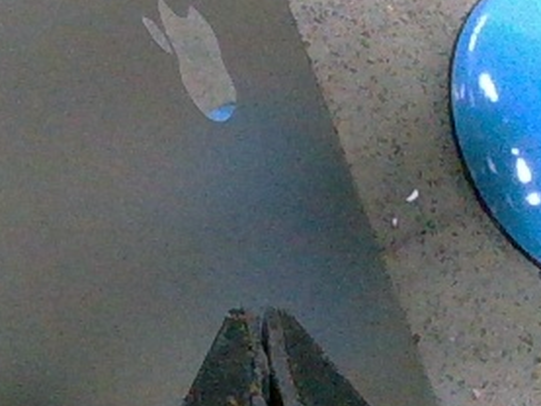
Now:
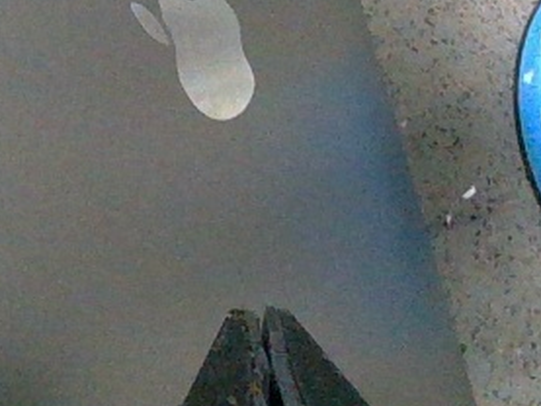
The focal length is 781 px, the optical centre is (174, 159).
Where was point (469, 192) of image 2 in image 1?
[413, 195]
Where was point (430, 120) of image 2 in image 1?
[371, 132]
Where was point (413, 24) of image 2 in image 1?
[349, 47]
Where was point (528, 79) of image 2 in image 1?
[459, 87]
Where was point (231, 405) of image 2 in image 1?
on the gripper
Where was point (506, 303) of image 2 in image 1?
[454, 294]
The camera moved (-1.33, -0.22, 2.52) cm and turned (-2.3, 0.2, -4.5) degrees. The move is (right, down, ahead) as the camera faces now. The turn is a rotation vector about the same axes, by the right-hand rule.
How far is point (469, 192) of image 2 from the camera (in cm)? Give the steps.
Match in image 1: (413, 195)
Lens distortion: small
With the camera's turn undone = (413, 195) rotated by (2.3, -0.2, 4.5) degrees = (407, 182)
Parallax in x = 407 − 469 = -62 px
Pixels from centre = 407 − 174 = 233 px
Depth = (focal length × move right − pixels from centre × move ahead) ÷ parallax = (781 × (-1.33) − 233 × 2.52) ÷ (-62) = (-1038.73 − 587.16) ÷ (-62) = -1625.89 ÷ (-62) = 26.2 cm
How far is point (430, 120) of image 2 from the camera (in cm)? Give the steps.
Match in image 1: (371, 132)
Lens distortion: small
With the camera's turn undone = (371, 132) rotated by (2.3, -0.2, 4.5) degrees = (371, 116)
Parallax in x = 371 − 430 = -59 px
Pixels from centre = 371 − 174 = 197 px
Depth = (focal length × move right − pixels from centre × move ahead) ÷ parallax = (781 × (-1.33) − 197 × 2.52) ÷ (-59) = (-1038.73 − 496.44) ÷ (-59) = -1535.17 ÷ (-59) = 26.0 cm
